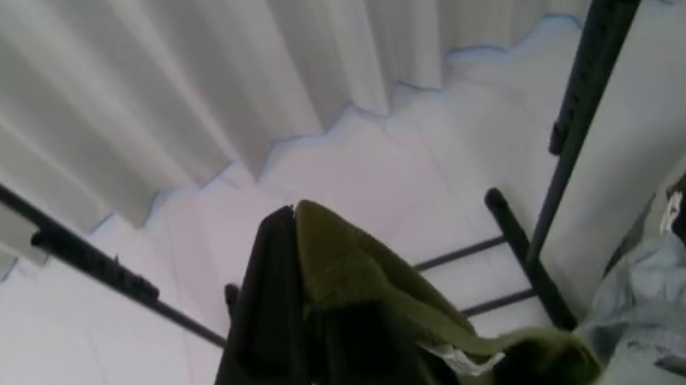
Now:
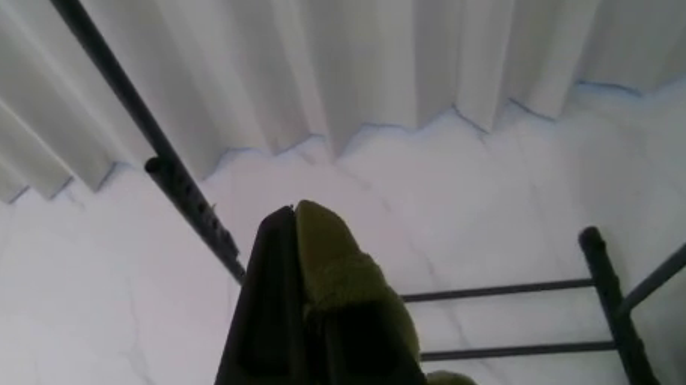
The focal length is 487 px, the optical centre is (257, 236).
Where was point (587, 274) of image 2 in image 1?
[498, 232]
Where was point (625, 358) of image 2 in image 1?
[544, 302]
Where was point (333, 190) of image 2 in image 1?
[259, 208]
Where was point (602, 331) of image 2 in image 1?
[521, 281]
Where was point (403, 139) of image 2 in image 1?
[314, 145]
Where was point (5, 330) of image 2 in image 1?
out of view
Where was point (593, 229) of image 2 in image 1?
[494, 190]
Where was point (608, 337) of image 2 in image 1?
[527, 286]
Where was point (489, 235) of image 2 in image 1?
[406, 216]
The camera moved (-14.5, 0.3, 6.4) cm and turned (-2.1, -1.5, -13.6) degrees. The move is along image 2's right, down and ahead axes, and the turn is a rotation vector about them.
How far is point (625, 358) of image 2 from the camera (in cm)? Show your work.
Same point in image 1: (544, 302)
Lens distortion: small
With the camera's turn undone = (544, 302) rotated by (2.1, 1.5, 13.6) degrees = (537, 353)
Parallax in x = 537 - 625 = -88 px
Pixels from centre = 537 - 257 = 280 px
Depth = (focal length × move right - pixels from centre × move ahead) / parallax = (487 × (-14.5) - 280 × 6.4) / (-88) = (-7061.5 - 1792) / (-88) = -8853.5 / (-88) = 100.6 cm
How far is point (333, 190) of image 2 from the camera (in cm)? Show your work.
Same point in image 1: (259, 208)
Lens distortion: small
With the camera's turn undone = (259, 208) rotated by (2.1, 1.5, 13.6) degrees = (280, 193)
Parallax in x = 280 - 333 = -53 px
Pixels from centre = 280 - 257 = 23 px
Depth = (focal length × move right - pixels from centre × move ahead) / parallax = (487 × (-14.5) - 23 × 6.4) / (-53) = (-7061.5 - 147.2) / (-53) = -7208.7 / (-53) = 136.0 cm
